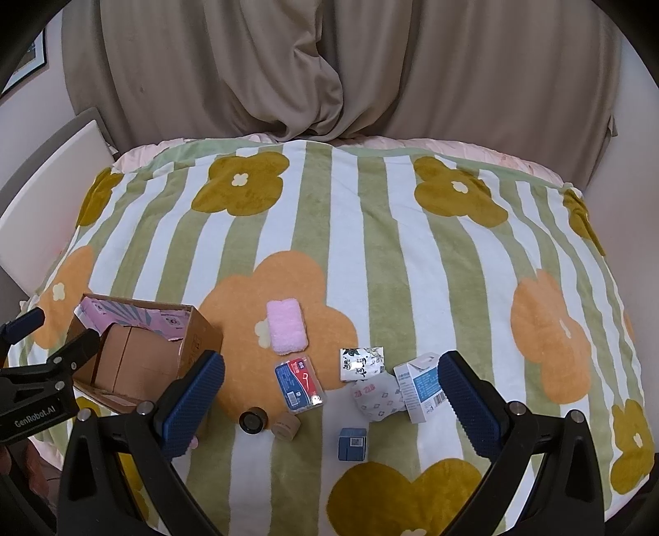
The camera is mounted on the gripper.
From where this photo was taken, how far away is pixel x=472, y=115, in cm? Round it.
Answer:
Close to 67cm.
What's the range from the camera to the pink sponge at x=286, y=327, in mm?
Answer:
I'd say 373mm.
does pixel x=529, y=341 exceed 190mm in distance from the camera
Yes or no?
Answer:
Yes
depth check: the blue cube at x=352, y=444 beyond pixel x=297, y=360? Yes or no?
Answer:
No
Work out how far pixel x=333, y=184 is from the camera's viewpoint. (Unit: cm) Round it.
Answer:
About 56cm.
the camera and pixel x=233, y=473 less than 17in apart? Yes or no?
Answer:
Yes
